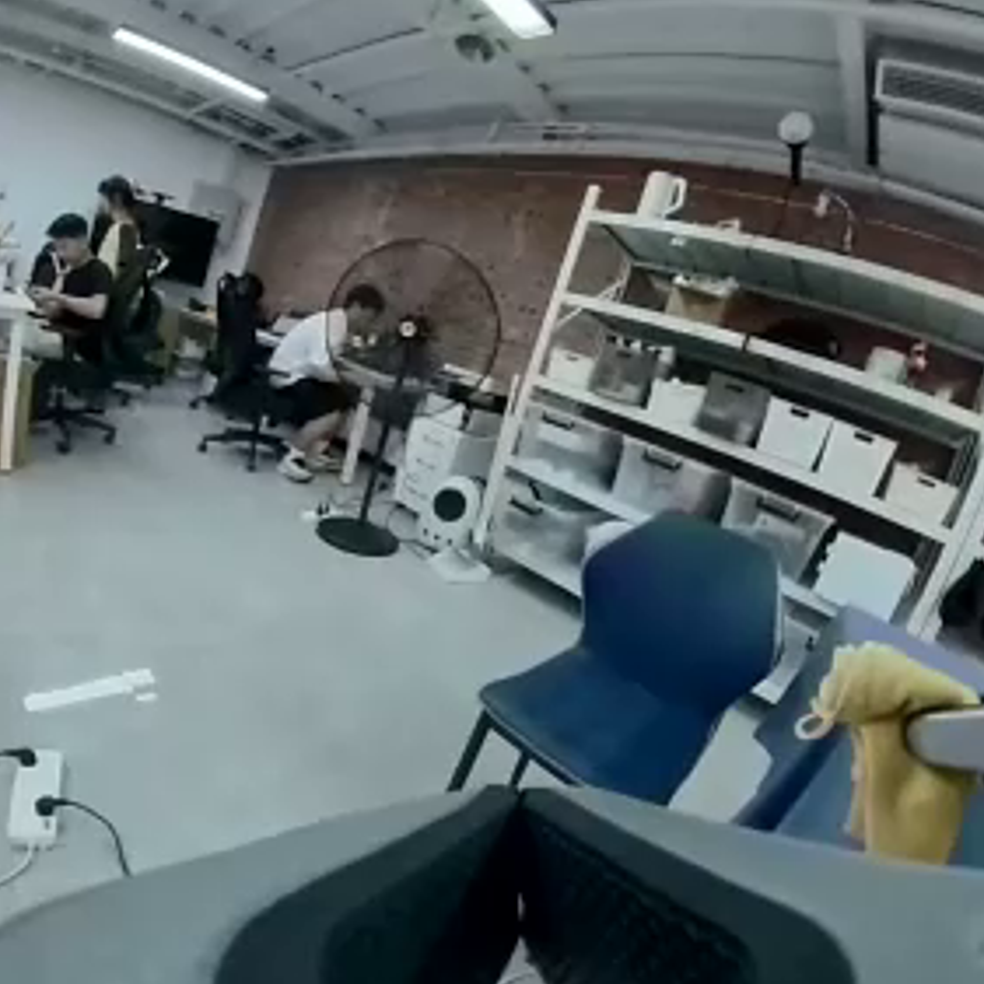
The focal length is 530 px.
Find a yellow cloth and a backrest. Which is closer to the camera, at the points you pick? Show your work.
Yellow cloth: pixel (908, 807), depth ~ 20.5 cm
Backrest: pixel (681, 600), depth ~ 113.7 cm
Comparison: 20.5 < 113.7
Closer to the camera: yellow cloth
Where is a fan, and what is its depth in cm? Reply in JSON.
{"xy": [439, 316], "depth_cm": 233.8}
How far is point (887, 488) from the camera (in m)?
1.846
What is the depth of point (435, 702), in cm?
161.2
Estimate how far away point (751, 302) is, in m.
2.587
